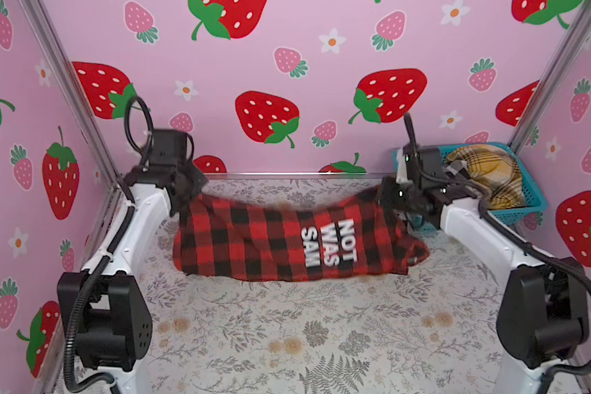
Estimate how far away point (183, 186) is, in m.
0.708
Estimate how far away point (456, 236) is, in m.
0.658
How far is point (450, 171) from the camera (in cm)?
113.0
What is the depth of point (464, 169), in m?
1.129
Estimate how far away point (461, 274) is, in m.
1.023
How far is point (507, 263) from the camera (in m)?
0.546
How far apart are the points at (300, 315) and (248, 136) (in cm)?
52.9
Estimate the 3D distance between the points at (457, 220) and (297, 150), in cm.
62.5
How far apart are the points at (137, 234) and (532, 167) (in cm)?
105.7
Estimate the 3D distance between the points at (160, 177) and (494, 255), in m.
0.515
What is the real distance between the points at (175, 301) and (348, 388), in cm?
44.3
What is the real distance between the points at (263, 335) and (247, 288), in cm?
12.8
